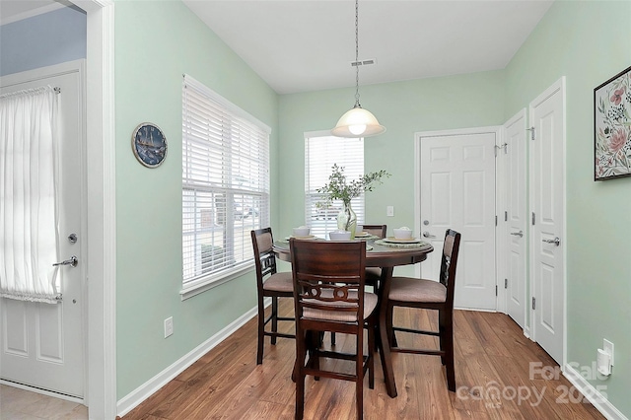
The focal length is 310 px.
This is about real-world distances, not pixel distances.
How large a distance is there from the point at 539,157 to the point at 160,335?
3255 mm

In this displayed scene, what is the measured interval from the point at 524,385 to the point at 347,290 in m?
1.47

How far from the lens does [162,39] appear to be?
2.15 meters

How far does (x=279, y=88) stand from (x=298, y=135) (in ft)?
2.11

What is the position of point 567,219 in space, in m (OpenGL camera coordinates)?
(1.77, -0.07, -2.21)

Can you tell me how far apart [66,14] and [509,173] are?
13.1 feet

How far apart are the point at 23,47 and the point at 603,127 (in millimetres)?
3691

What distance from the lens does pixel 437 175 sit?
148 inches

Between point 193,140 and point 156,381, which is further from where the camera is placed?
point 193,140

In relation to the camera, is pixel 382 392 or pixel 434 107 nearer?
pixel 382 392

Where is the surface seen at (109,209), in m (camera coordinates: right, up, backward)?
(-1.14, 0.00, -1.73)

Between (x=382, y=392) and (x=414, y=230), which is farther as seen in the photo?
(x=414, y=230)

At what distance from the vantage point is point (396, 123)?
3.89 m

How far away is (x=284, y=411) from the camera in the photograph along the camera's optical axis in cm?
184

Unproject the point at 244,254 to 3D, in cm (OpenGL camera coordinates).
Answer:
(-77, -48, -337)

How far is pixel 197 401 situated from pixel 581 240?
8.73ft

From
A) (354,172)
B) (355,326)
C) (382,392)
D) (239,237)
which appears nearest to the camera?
(355,326)

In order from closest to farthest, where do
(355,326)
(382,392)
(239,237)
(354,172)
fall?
(355,326) < (382,392) < (239,237) < (354,172)

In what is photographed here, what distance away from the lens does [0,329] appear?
7.03 ft

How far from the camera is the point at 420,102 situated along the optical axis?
3820mm

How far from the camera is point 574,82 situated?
2.12 m

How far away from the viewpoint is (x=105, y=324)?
1.72m

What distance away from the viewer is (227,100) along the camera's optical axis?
2.98 meters
